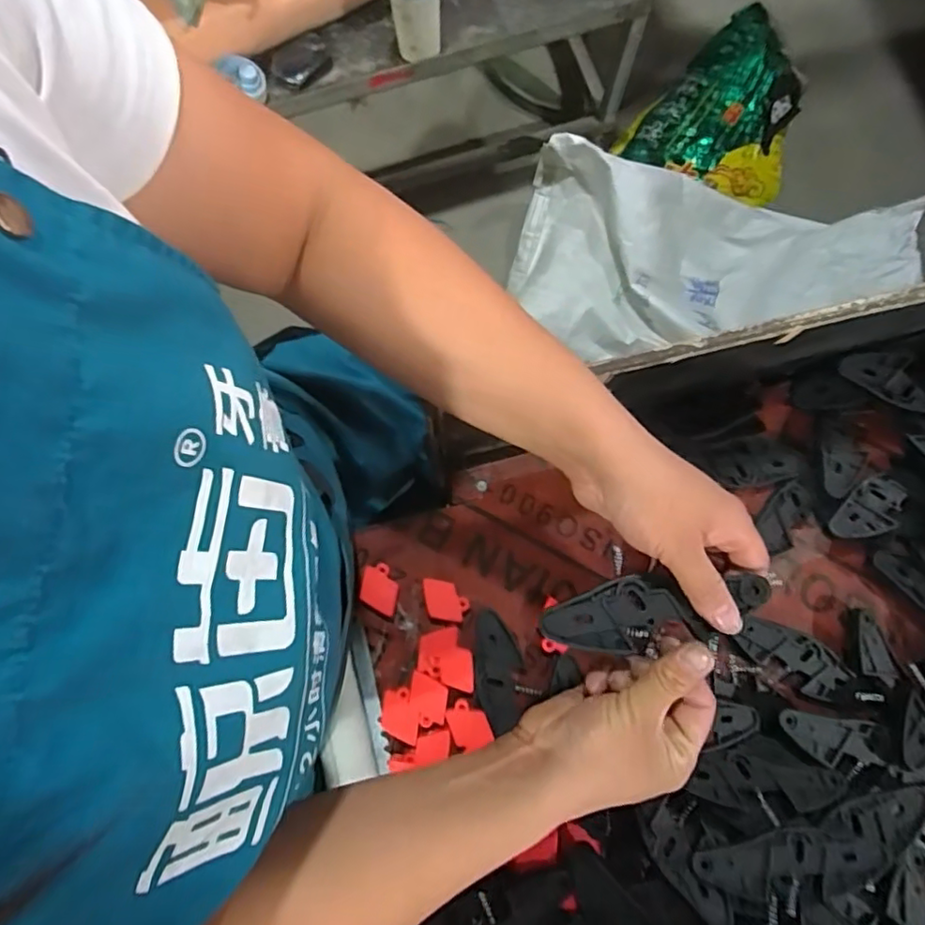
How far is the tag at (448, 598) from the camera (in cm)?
48.9
